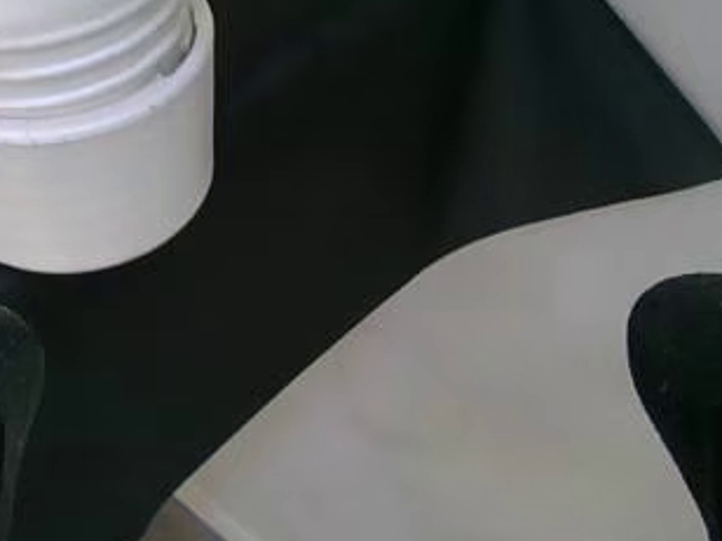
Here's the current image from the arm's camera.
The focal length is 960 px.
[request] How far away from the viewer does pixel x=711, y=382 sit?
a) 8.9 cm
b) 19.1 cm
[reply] a)
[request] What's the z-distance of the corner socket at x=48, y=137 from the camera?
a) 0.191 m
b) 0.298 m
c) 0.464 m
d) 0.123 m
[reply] a)
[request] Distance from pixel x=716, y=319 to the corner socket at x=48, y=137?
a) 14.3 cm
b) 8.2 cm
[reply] a)
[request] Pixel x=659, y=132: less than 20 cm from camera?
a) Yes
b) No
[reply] b)
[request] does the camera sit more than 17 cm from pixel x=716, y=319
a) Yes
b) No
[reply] b)
